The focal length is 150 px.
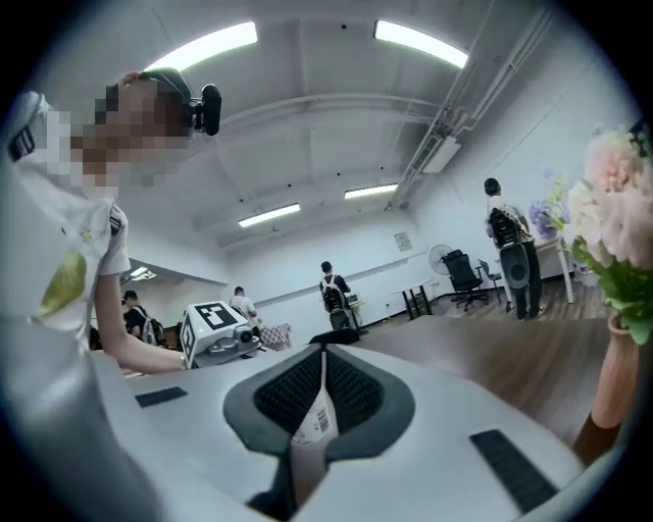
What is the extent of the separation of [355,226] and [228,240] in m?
3.38

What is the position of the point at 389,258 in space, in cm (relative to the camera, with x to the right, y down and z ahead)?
(165.9, -18.8, 388.6)

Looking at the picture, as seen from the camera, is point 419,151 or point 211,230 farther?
point 211,230

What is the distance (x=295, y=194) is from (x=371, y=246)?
229.0 cm

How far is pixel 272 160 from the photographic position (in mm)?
2195

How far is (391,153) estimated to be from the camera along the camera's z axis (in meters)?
2.60

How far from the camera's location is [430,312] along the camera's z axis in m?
2.67

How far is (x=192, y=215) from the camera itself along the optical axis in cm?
254.8

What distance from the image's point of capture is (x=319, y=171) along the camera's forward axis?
273.1 centimetres

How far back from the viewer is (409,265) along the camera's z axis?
3.86 meters

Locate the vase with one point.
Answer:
(612,378)

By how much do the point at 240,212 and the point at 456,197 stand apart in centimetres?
466.8

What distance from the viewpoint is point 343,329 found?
116.0cm

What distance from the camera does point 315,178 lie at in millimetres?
2838

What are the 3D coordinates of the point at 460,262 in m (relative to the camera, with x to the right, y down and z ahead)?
(2.561, -0.059, 2.395)

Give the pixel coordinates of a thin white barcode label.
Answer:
(314,417)

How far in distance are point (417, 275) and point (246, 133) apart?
183.27 inches

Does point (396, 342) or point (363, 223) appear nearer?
point (396, 342)

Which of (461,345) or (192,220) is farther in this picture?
(192,220)
